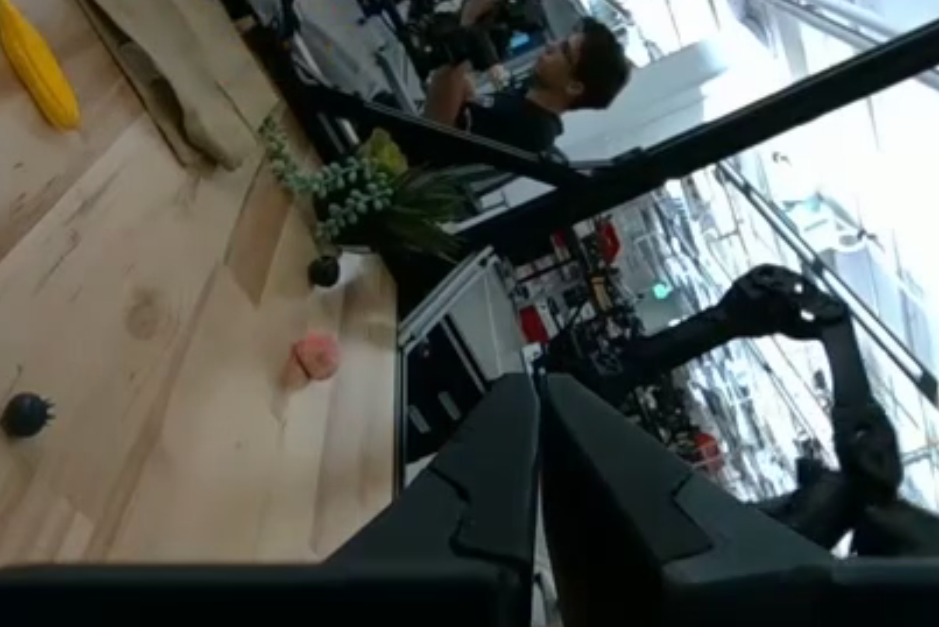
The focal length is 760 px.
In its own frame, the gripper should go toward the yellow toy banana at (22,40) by 22 centimetres left and 4 centimetres up.
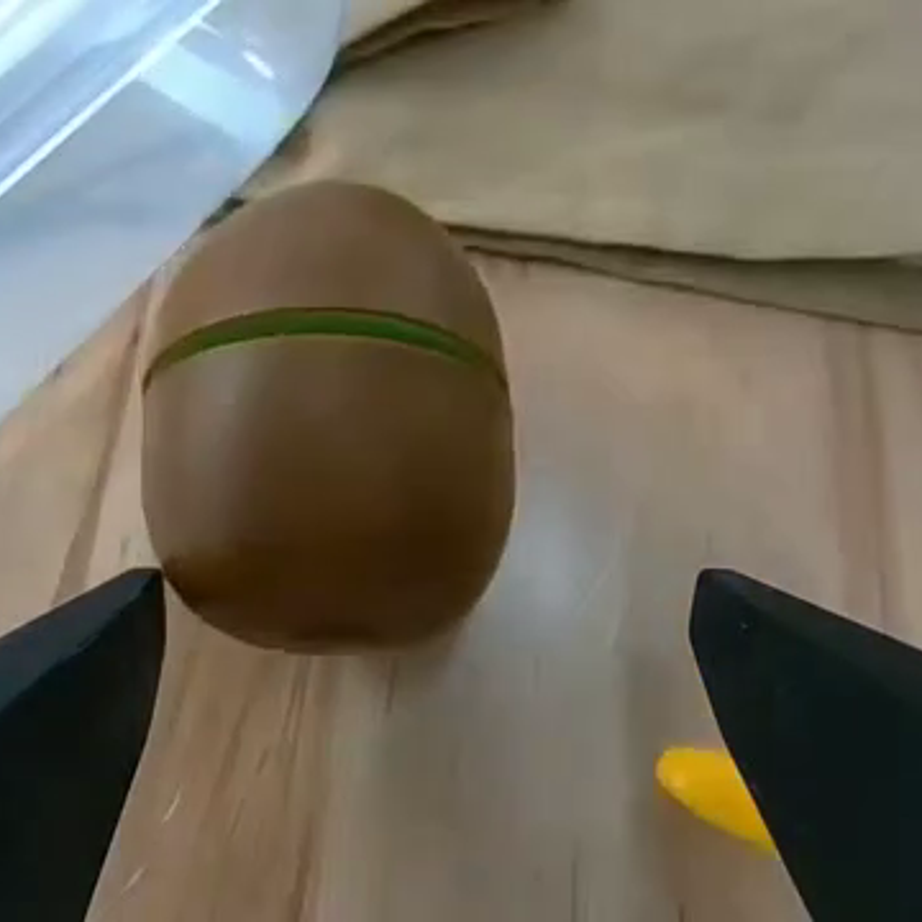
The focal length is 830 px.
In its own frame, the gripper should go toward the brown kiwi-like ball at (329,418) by 1 centimetre left and 3 centimetres up.
